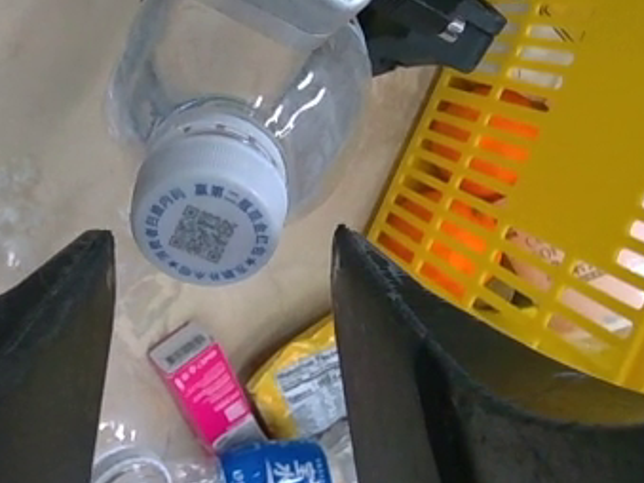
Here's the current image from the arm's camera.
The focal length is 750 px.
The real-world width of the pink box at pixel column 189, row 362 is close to 3.8cm.
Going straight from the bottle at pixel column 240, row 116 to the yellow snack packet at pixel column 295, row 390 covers 39.0cm.
